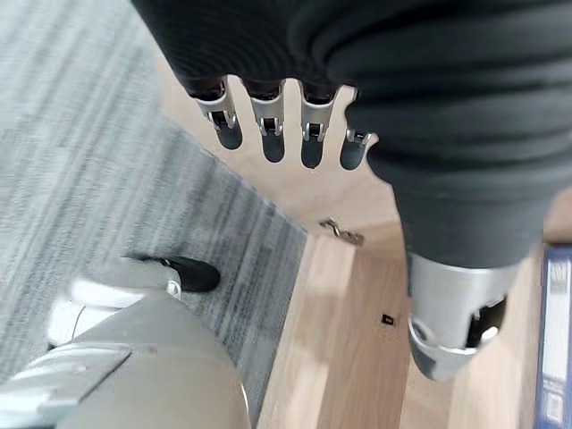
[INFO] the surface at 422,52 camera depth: 45 millimetres
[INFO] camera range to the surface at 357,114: 61 millimetres
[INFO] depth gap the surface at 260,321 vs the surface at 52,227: 141 millimetres
